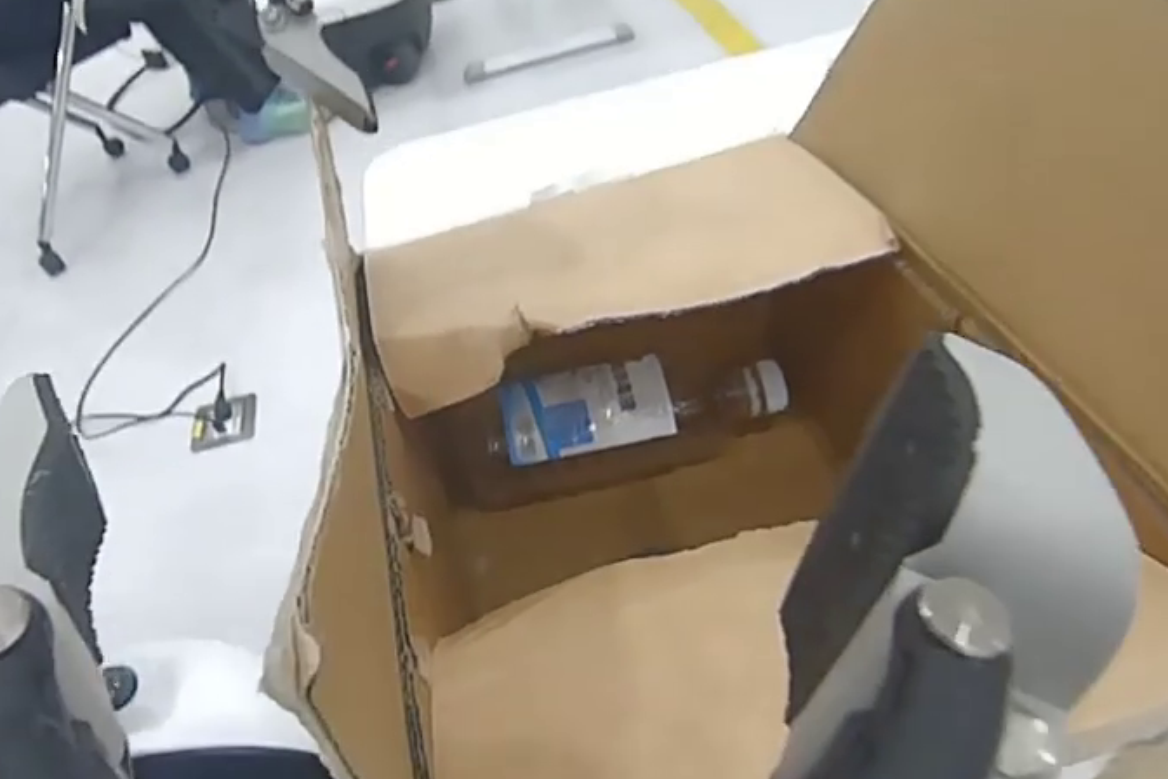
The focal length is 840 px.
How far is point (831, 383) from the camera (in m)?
0.43
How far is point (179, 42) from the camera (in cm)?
201.8
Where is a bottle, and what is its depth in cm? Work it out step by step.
Pixel: (564, 418)
Edge pixels: (486, 447), (788, 388)
Size in the image = √((788 - 486)² + (447 - 388)²) = 308 px
True size ≈ 17.3 cm
Distance from the camera = focal length × true size / size in the image = 840 × 17.3 / 308 = 47.2 cm
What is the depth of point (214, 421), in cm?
150.9
